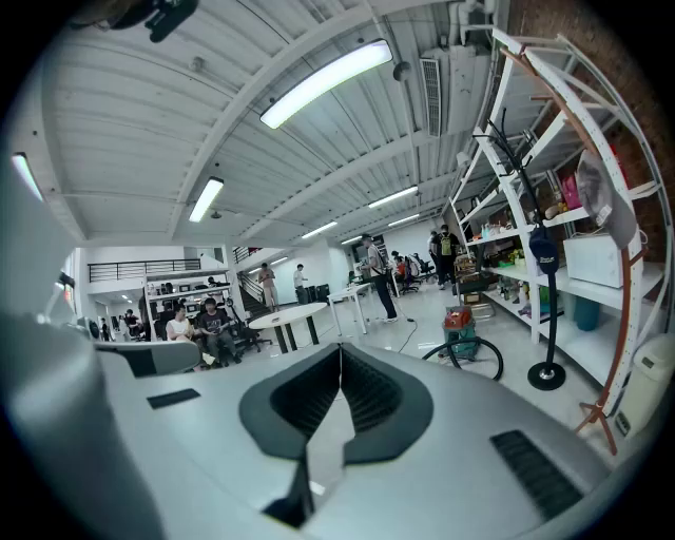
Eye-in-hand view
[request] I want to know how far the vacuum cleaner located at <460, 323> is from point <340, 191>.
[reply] about 351 centimetres
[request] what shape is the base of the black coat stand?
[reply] it's round, like a flat disc.
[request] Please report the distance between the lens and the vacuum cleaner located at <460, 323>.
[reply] about 122 centimetres
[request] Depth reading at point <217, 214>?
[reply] about 242 centimetres
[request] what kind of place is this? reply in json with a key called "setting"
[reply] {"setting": "indoor workshop or office space"}
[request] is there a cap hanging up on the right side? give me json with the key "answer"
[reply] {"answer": "yes"}
